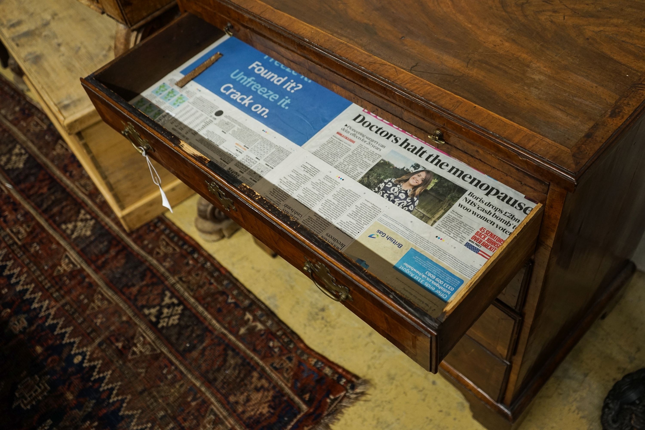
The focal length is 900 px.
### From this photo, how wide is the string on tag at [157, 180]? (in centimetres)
1.7 centimetres

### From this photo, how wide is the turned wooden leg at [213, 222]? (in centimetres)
9.8 centimetres

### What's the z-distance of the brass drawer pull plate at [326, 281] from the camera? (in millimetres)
1212 millimetres

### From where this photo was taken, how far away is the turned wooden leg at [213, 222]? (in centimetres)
202.3 centimetres

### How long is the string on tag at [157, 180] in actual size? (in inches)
6.0 inches

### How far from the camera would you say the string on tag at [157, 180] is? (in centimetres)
199.2 centimetres

